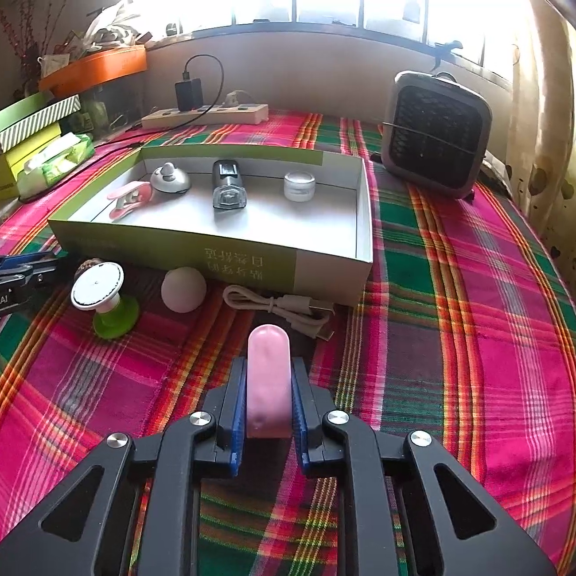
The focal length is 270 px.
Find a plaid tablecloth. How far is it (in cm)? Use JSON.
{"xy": [488, 354], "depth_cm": 12.7}
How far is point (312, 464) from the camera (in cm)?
6.5
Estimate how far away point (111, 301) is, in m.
0.130
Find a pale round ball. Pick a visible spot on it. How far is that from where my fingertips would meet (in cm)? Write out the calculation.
Where the fingertips would meet: pixel (267, 372), depth ≈ 12.9 cm
Pale round ball: pixel (184, 288), depth ≈ 14.1 cm
Forward = object depth − fingertip depth = 14.1 − 12.9 = 1.2 cm
Right of the fingertips ≈ -4.4 cm
Down from the fingertips ≈ -4.1 cm
Total distance = √(forward² + right² + down²) = √(1.2² + (-4.4)² + (-4.1)²) = 6.1 cm
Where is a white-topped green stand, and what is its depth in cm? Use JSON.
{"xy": [107, 301], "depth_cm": 12.2}
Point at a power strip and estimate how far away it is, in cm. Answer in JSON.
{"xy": [207, 118], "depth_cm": 41.4}
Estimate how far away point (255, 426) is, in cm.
9.7
